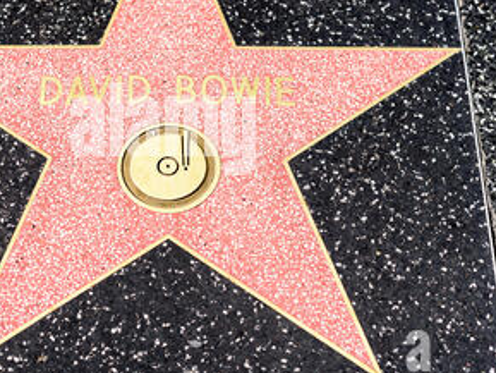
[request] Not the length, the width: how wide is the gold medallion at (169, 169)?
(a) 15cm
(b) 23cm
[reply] (a) 15cm
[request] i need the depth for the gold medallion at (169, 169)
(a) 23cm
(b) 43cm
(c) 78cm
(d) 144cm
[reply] (d) 144cm
